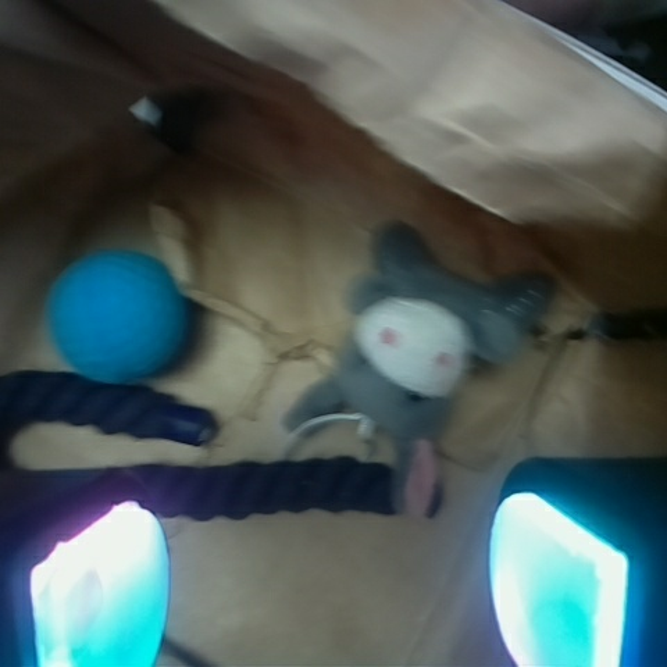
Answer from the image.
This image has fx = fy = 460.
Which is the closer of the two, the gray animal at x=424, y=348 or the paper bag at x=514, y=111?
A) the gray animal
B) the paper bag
B
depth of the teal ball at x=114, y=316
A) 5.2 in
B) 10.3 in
A
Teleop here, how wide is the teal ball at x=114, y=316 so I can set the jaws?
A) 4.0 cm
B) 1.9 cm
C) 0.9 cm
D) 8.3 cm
A
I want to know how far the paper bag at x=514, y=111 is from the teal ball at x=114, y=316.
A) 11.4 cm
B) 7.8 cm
A
